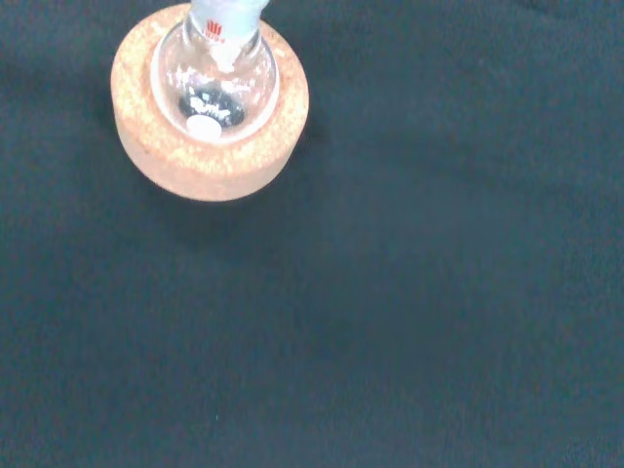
- Relative to the camera, is the spot at pixel (96, 55) farther off than the spot at pixel (479, 112)?
[1] Yes
[2] No
- [2]
- Compute the depth of the spot at pixel (244, 236) in camera coordinates.
[1] 10.1 inches
[2] 32.3 inches
[3] 18.0 inches
[4] 5.6 inches
- [1]
- Relative to the camera, is the spot at pixel (205, 80) farther off than the spot at pixel (574, 78)?
[1] No
[2] Yes
- [1]
- How far apart, point to point, are the spot at pixel (62, 47) and the spot at pixel (96, 55)?
- 0.5 inches
- The spot at pixel (574, 78) is how far from the spot at pixel (205, 80)?
[1] 8.4 inches
[2] 4.8 inches
- [1]
- In this picture, how far from the camera is the spot at pixel (101, 227)?
[1] 5.1 inches
[2] 2.8 inches
[3] 9.5 inches
- [3]
